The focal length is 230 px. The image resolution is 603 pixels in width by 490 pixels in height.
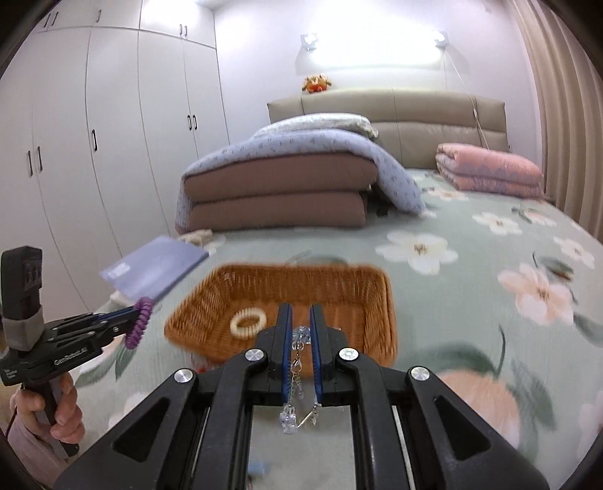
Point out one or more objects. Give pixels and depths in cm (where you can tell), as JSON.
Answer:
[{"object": "cream beaded bracelet", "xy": [248, 320]}, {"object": "basket", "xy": [211, 302], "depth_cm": 35.8}, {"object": "pink folded blanket", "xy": [486, 170], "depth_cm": 82.0}, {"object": "crystal bead chain", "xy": [300, 336]}, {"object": "purple coil", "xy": [138, 324], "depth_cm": 17.0}, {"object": "green floral bedspread", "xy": [471, 271], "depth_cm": 37.9}]

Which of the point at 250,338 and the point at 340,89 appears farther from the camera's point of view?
the point at 340,89

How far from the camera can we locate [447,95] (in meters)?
1.136

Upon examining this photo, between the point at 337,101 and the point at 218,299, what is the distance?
63.03 inches

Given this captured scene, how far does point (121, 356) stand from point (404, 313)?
0.491 meters

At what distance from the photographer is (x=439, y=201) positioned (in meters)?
0.793

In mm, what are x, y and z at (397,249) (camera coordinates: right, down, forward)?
(225, -3, 507)

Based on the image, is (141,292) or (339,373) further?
(141,292)

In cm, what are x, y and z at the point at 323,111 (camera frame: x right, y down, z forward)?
(16.5, -101.6, 146.3)

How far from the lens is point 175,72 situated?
1172 mm

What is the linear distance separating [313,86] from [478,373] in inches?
75.36

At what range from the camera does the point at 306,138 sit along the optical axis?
0.601 metres

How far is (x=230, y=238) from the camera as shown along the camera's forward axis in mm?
704

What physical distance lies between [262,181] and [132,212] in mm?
1001

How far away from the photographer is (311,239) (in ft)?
2.020

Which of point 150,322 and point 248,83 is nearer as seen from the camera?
point 150,322

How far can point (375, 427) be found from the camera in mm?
47

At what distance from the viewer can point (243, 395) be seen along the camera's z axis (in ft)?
0.202
